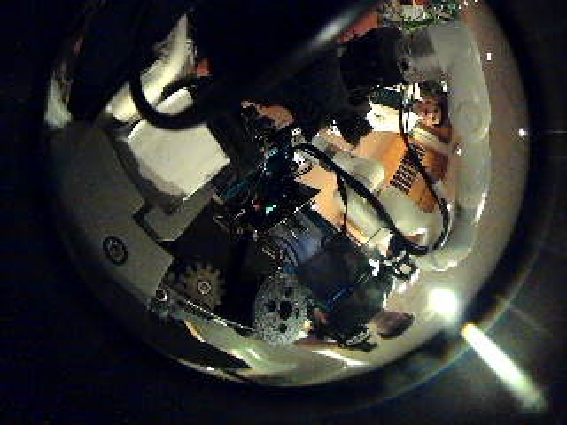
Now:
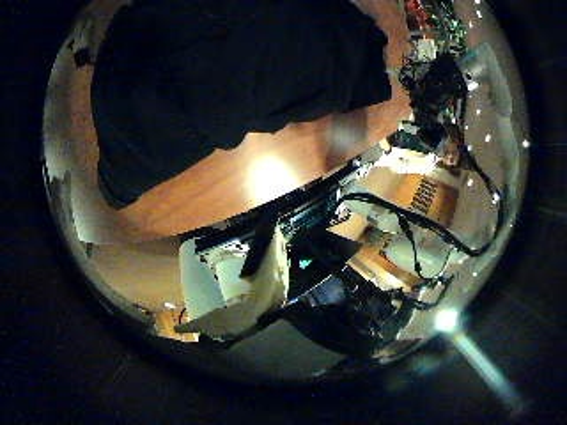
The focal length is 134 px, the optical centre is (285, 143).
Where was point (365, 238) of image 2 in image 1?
hidden
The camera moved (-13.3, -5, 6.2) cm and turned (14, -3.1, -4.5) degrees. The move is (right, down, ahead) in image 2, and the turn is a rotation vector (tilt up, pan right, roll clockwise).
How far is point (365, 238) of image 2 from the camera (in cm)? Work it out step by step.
Match in image 1: hidden, so can't triangulate
Estimated depth: about 323.4 cm
